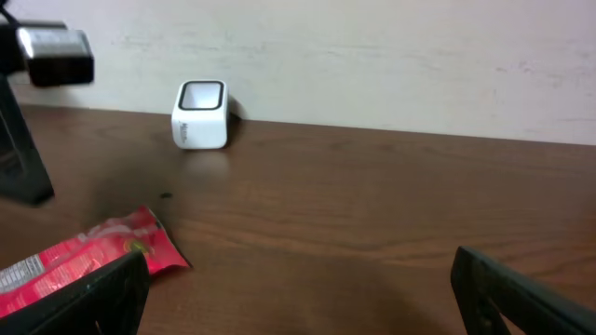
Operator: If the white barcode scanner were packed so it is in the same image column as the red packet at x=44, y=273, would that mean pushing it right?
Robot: no
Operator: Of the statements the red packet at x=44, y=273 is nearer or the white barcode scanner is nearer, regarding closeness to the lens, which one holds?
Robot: the red packet is nearer
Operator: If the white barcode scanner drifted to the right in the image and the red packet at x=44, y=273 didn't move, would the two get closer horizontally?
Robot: no
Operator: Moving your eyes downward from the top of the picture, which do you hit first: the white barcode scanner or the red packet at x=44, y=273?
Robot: the white barcode scanner
